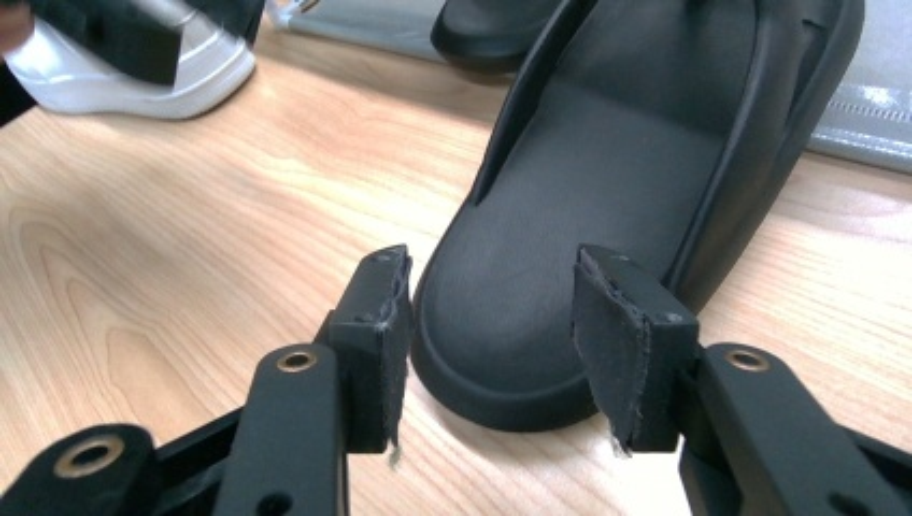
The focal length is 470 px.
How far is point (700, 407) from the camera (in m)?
0.066
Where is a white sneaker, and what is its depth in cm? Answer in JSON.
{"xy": [67, 80], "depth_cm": 35.4}
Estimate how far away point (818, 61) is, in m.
0.168
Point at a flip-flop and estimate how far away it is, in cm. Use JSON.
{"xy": [663, 108], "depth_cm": 18.9}
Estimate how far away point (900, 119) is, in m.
0.190
